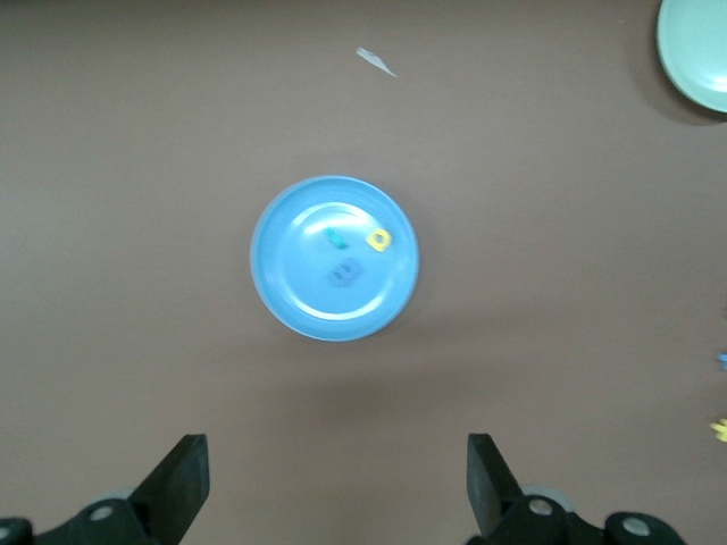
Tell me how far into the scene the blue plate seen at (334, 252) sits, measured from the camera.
I'd say 54.0 cm.
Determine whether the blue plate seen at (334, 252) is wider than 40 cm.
nope
